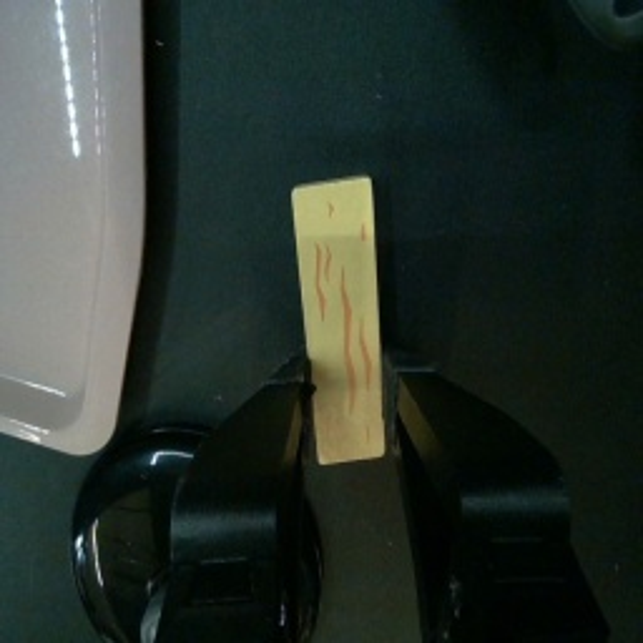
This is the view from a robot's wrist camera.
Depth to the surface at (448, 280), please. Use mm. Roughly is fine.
Close to 127mm.
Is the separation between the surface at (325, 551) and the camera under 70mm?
Nope
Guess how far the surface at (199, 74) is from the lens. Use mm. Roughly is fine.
It's 121mm away.
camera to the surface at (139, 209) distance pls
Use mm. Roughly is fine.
Around 129mm.
